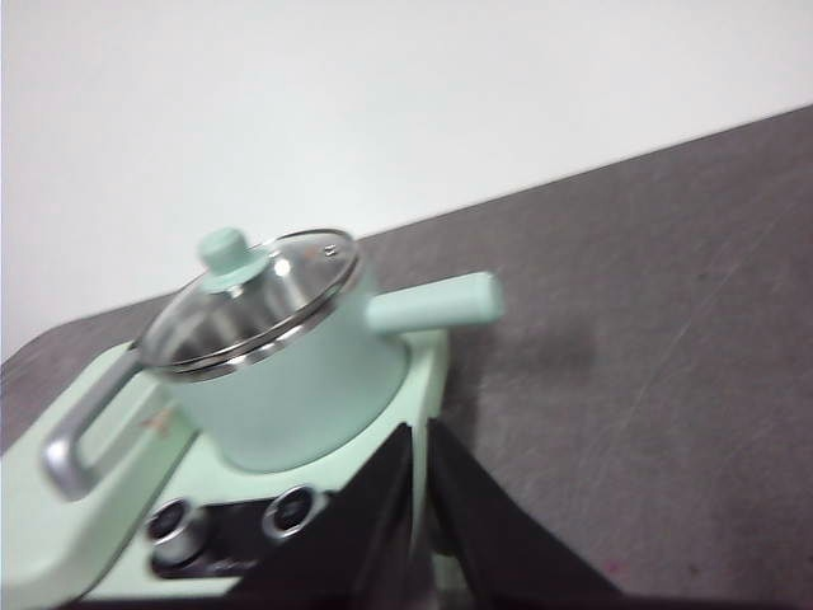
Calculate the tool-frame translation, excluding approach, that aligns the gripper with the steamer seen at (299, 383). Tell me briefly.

It's 6.9 cm to the left and 9.2 cm down.

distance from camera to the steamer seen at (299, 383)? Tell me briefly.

Depth: 33.4 cm.

